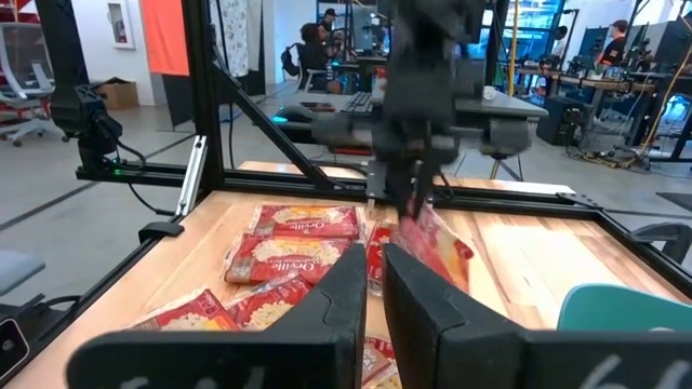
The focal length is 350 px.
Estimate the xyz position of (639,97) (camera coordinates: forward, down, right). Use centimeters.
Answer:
(356.3, -101.4, 305.5)

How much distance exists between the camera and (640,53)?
345.3 centimetres

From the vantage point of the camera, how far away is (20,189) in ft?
8.320

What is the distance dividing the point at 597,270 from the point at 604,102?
4505mm

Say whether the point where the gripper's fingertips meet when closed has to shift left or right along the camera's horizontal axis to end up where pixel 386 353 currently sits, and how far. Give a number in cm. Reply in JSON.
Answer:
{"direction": "right", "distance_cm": 3.0}

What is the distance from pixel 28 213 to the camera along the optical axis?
220.7cm

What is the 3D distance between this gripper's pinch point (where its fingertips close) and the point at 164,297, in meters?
0.373

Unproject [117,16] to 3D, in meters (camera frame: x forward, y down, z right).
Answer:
(3.958, -2.055, -2.584)

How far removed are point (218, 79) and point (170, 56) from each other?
3.684 metres

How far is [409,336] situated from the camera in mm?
79

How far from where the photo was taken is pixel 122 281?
418 mm

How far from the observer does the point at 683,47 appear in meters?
3.203

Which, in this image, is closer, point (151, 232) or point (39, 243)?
point (151, 232)

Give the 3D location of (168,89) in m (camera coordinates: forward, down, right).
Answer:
(3.770, -1.162, -1.899)

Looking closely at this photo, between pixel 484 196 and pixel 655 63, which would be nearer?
pixel 484 196

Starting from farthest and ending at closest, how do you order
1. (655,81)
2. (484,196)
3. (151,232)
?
(655,81) > (484,196) > (151,232)

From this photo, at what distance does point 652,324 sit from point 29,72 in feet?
14.314

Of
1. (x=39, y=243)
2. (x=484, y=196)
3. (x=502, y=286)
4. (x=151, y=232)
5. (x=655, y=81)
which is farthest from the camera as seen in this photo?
(x=655, y=81)

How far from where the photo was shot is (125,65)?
4122 mm

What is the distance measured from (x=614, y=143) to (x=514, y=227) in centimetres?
431.1

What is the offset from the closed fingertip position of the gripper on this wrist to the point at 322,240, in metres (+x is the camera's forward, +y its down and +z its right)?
(0.397, 0.045, -0.040)

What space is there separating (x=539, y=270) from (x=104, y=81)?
5.072m

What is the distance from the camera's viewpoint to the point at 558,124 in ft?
13.890

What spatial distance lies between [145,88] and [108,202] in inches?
94.07

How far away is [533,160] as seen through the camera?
12.200 ft

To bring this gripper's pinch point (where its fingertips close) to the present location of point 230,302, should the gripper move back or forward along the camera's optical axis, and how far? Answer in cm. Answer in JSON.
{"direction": "forward", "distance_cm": 28.5}
